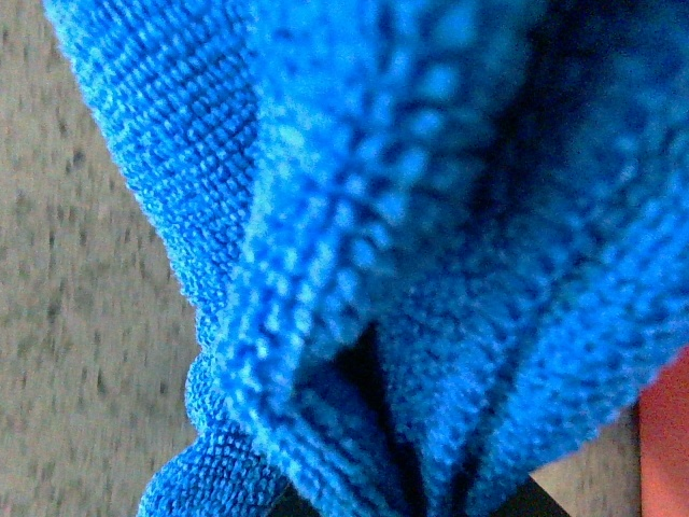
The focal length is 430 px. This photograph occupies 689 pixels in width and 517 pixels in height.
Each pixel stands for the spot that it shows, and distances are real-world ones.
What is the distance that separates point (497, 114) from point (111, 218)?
0.092 m

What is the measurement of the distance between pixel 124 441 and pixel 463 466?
0.280 feet

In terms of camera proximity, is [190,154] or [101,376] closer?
[190,154]

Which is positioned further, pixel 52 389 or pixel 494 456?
pixel 52 389

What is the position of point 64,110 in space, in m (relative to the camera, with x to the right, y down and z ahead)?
(-0.066, -0.036, 0.100)

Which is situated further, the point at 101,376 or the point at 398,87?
the point at 101,376

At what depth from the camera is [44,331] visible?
101 millimetres

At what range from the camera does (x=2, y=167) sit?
0.318ft

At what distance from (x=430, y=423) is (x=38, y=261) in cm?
9.5

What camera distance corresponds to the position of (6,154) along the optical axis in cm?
9.7

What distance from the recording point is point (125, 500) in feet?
0.340

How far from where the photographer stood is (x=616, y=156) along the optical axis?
0.146ft

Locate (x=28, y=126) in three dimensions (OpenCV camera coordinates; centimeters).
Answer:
(-7.3, -3.2, 9.8)

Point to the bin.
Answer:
[665,431]

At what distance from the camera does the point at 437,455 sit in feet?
0.206

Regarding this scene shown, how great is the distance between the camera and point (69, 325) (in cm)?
10.2

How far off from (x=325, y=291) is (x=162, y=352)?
72mm

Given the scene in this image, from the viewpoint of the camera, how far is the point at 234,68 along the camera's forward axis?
0.210 ft
